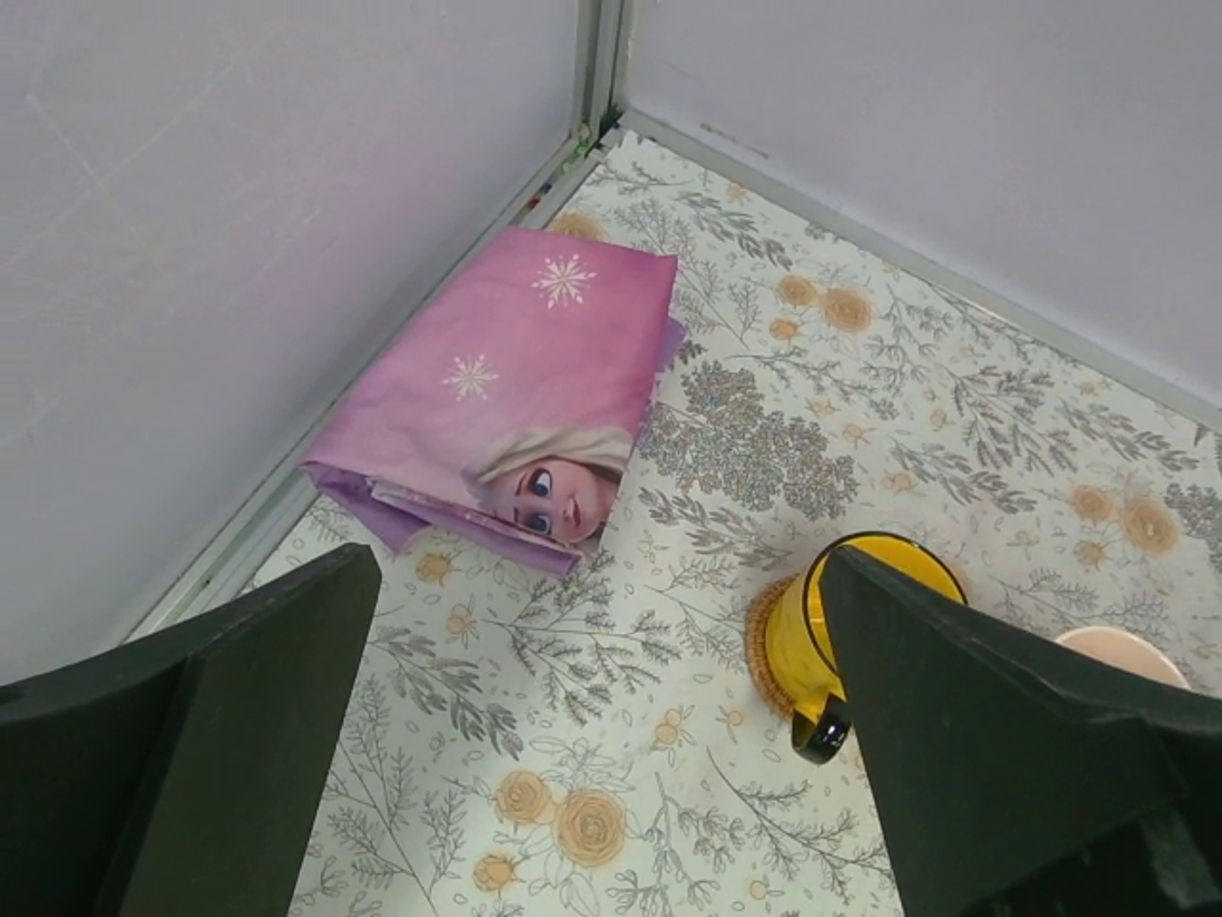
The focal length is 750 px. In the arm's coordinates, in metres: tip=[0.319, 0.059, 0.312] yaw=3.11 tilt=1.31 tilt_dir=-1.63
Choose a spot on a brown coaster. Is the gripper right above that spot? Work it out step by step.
Brown coaster: pixel (757, 616)
Spot straight below the gripper: (543, 725)
Error right in the image ≈ 0.127 m
Error up in the image ≈ 0.065 m
Image right, in the arm's axes = (cos(yaw), sin(yaw)) = (cos(3.11), sin(3.11)) = (-1.000, 0.032)
Image up, in the arm's axes = (-sin(yaw), cos(yaw)) = (-0.032, -1.000)
Move = error right × image right + error up × image up = 0.127 × (-1.000, 0.032) + 0.065 × (-0.032, -1.000) = (-0.129, -0.061) m
Goal = tip + move = (0.319, 0.059) + (-0.129, -0.061) = (0.190, -0.002) m
Length of the move = √((-0.129)² + (-0.061)²) = 0.143 m
Lined up (within 0.02 m)? 0.143 ≥ 0.02, so no
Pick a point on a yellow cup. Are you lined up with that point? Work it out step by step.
Yellow cup: pixel (795, 639)
Spot straight below the gripper: (543, 725)
Error right in the image ≈ 0.125 m
Error up in the image ≈ 0.037 m
Image right, in the arm's axes = (cos(yaw), sin(yaw)) = (cos(3.11), sin(3.11)) = (-1.000, 0.032)
Image up, in the arm's axes = (-sin(yaw), cos(yaw)) = (-0.032, -1.000)
Move = error right × image right + error up × image up = 0.125 × (-1.000, 0.032) + 0.037 × (-0.032, -1.000) = (-0.126, -0.033) m
Goal = tip + move = (0.319, 0.059) + (-0.126, -0.033) = (0.193, 0.026) m
Length of the move = √((-0.126)² + (-0.033)²) = 0.130 m
Lined up (within 0.02 m)? 0.130 ≥ 0.02, so no
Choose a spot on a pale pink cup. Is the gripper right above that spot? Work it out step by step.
Pale pink cup: pixel (1110, 644)
Spot straight below the gripper: (543, 725)
Error right in the image ≈ 0.287 m
Error up in the image ≈ 0.032 m
Image right, in the arm's axes = (cos(yaw), sin(yaw)) = (cos(3.11), sin(3.11)) = (-1.000, 0.032)
Image up, in the arm's axes = (-sin(yaw), cos(yaw)) = (-0.032, -1.000)
Move = error right × image right + error up × image up = 0.287 × (-1.000, 0.032) + 0.032 × (-0.032, -1.000) = (-0.288, -0.023) m
Goal = tip + move = (0.319, 0.059) + (-0.288, -0.023) = (0.031, 0.036) m
Length of the move = √((-0.288)² + (-0.023)²) = 0.289 m
Lined up (within 0.02 m)? 0.289 ≥ 0.02, so no
